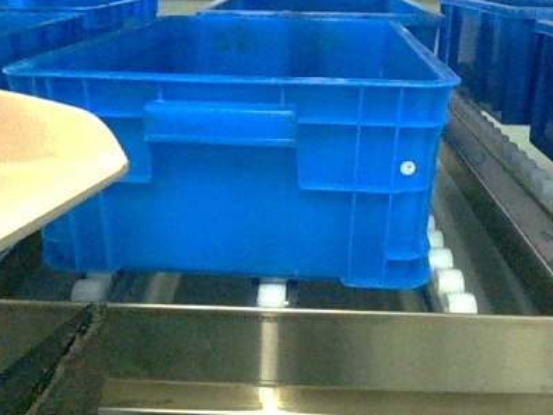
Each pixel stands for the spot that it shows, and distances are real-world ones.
How far off is pixel [205, 56] from pixel [536, 289]?
=> approx. 548 mm
distance camera pixel [472, 147]
=> approx. 720 mm
What's the camera's distance to pixel [161, 225]?
=> approx. 431 mm
depth of pixel [374, 65]
=> approx. 778 mm
